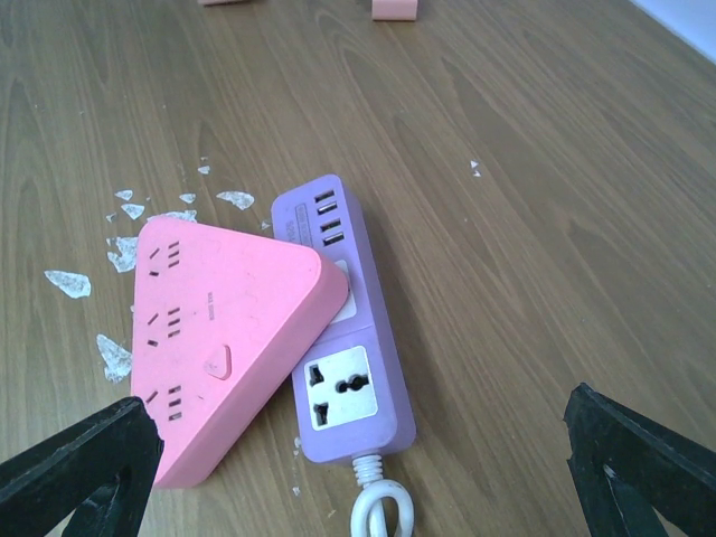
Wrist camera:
**Question:** Gripper aimed at the socket at (232, 304), within 50 millimeters? Answer yes or no.
**Answer:** No.

**Question:** In this image, how far are the gripper's fingertips from the purple power strip? Answer in a sentence.
**Answer:** Distance is 111 millimeters.

**Question:** Please estimate how far the socket at (232, 304) lies ahead of the gripper tips along its pointing axis. Answer in a sentence.
**Answer:** The socket at (232, 304) is 112 millimeters ahead.

